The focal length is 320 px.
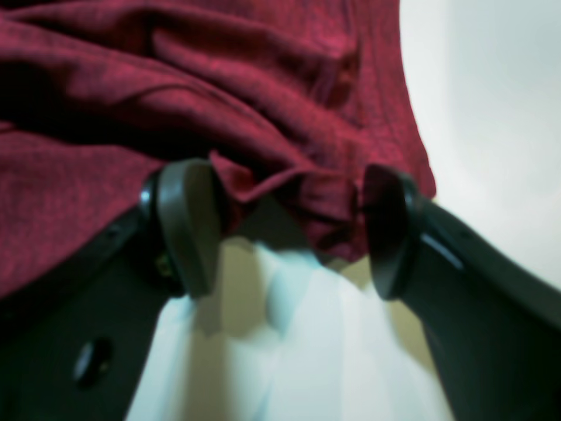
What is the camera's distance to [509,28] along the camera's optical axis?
164mm

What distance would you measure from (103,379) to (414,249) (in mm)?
76

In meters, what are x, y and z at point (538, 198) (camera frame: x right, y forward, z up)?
(0.123, 0.147, 0.006)

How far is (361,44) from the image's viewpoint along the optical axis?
130 millimetres

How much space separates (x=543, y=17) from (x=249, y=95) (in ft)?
0.60

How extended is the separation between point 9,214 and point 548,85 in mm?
247

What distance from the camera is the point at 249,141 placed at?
0.11 metres

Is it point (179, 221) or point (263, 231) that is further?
point (263, 231)

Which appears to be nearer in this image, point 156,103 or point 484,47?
point 156,103

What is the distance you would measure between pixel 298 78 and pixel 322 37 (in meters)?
0.02

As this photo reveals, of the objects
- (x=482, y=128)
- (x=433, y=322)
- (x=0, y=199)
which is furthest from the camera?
(x=482, y=128)

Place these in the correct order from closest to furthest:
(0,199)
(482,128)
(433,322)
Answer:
(433,322), (0,199), (482,128)

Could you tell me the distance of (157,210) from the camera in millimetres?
79

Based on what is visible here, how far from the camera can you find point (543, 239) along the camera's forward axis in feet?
0.47

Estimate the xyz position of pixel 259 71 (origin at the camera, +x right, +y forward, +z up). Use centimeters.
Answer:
(-0.8, 12.1, 5.2)

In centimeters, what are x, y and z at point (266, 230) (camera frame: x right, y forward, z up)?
(-0.5, 11.2, -0.7)

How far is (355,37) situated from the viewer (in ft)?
0.42

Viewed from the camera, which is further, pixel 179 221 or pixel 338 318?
pixel 338 318

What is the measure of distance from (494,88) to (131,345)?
18.4 cm

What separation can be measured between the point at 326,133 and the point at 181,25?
6.4cm

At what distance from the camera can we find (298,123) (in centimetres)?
11.4

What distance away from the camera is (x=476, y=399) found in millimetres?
66

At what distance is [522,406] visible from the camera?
0.179ft
